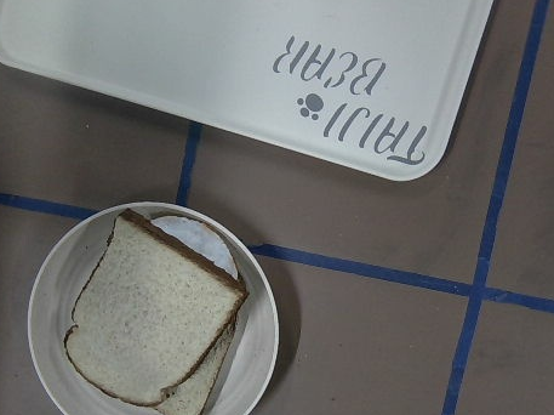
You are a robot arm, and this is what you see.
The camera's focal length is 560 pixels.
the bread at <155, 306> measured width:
10.3 cm.
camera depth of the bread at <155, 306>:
41.8 cm.
